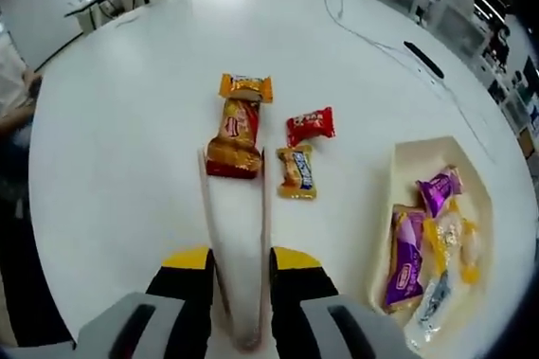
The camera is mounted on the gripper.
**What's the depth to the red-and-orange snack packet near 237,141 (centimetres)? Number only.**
14.8

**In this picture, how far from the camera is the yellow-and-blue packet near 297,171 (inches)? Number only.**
6.1

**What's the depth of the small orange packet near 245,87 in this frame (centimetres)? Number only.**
15.7

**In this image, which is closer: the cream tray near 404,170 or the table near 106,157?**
cream tray

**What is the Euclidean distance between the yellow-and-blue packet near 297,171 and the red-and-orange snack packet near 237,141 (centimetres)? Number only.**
5.4

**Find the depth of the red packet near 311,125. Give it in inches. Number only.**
6.3

